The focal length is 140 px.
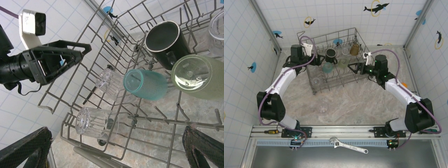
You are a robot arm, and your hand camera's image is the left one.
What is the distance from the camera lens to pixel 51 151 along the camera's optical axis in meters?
0.65

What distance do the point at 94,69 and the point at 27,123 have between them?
1.451 ft

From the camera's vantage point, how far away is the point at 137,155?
342 millimetres

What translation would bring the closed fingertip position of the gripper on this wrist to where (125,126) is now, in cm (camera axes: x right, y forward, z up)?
(3.5, 32.8, -9.5)

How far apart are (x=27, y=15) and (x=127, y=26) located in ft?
1.94

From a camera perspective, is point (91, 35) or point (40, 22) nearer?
point (40, 22)

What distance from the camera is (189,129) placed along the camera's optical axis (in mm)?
86

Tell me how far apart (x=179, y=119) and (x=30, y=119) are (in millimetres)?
681

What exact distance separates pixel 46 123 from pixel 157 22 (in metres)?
0.73

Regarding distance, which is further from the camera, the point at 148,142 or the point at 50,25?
the point at 50,25

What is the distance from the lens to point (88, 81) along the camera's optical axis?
794 millimetres

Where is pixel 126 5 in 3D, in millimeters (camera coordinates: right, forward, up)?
(60, 614, 356)

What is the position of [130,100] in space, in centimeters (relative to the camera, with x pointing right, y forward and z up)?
(5.7, 44.7, -5.5)

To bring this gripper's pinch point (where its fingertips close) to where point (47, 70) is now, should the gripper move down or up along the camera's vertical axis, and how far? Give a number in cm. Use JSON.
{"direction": "up", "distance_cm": 6.0}

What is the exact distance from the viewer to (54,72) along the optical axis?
24.5 centimetres

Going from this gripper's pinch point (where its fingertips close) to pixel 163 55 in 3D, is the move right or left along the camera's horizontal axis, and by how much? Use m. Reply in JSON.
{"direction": "right", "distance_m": 0.107}

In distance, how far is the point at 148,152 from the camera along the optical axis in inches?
12.85

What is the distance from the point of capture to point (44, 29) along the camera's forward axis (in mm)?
280

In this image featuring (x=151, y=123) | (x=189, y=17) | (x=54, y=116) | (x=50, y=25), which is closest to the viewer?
(x=151, y=123)

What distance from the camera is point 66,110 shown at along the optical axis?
2.510 ft

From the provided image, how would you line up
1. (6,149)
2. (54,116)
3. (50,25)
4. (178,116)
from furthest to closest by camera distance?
(54,116)
(50,25)
(178,116)
(6,149)

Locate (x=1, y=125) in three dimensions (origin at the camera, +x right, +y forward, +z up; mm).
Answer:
(-514, 621, -189)

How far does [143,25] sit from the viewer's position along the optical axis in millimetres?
655

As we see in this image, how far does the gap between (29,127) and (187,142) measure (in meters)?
0.78

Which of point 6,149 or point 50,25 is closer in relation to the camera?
point 6,149

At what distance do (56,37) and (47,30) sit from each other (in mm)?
49

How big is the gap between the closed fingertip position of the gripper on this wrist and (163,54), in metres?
0.25
